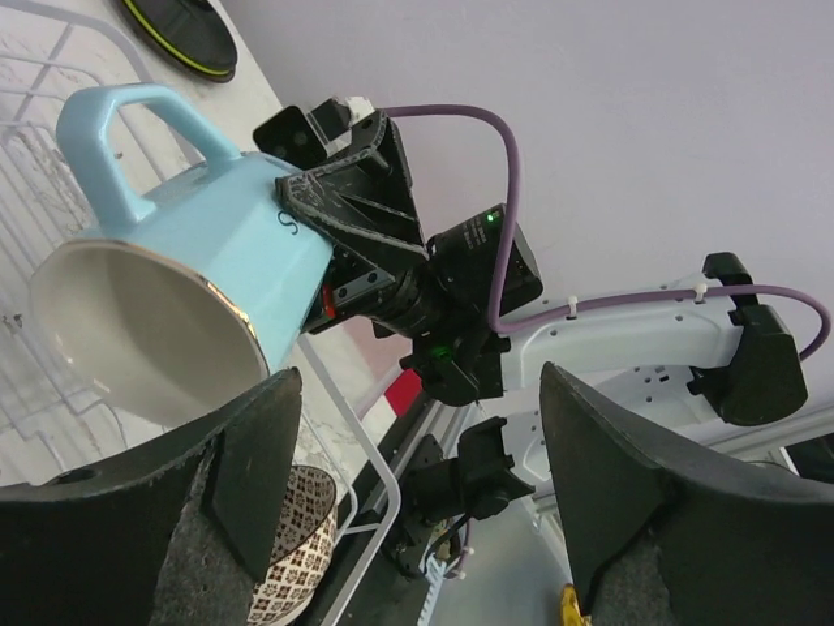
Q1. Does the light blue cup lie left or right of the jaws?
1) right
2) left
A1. 2) left

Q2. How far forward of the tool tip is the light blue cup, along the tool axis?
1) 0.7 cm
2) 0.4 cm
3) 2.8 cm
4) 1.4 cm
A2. 3) 2.8 cm

